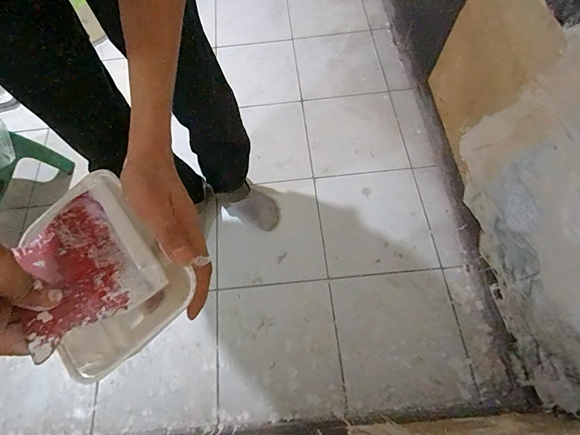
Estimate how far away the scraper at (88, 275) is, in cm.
29.0
